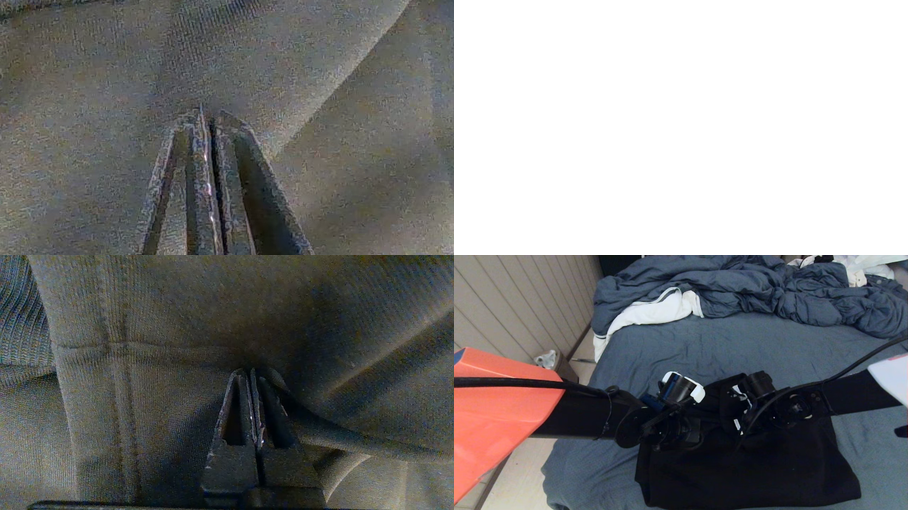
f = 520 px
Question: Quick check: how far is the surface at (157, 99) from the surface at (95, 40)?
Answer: approximately 0.022 m

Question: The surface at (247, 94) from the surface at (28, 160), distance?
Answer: approximately 0.060 m

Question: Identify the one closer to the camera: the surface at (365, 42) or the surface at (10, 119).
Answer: the surface at (10, 119)

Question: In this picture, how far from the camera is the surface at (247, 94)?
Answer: approximately 0.140 m

